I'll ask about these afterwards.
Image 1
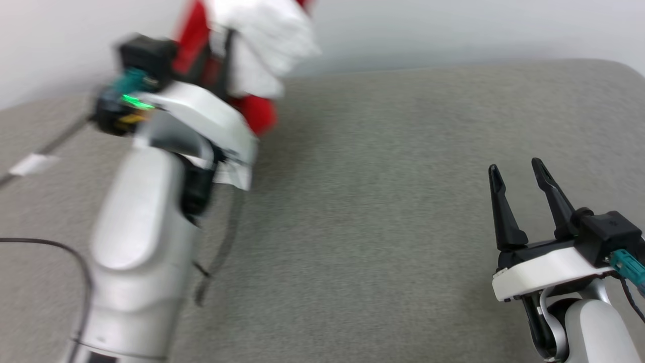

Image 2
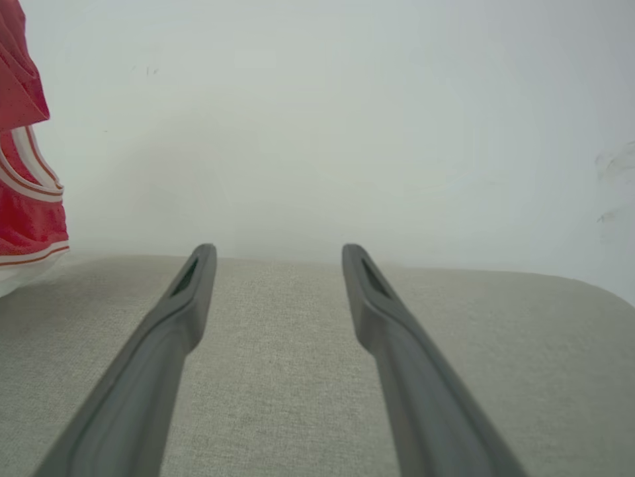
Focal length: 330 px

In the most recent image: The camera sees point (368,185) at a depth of 0.550 metres.
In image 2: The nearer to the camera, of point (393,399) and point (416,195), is point (393,399).
